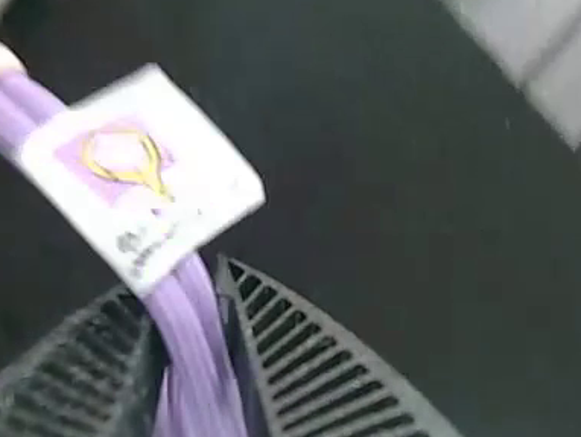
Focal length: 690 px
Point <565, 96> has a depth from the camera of 75.3 centimetres.
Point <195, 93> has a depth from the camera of 35.1 centimetres.
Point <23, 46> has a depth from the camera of 32.0 centimetres.
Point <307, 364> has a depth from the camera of 10.2 centimetres.
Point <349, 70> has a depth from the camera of 40.9 centimetres.
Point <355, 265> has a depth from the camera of 35.0 centimetres.
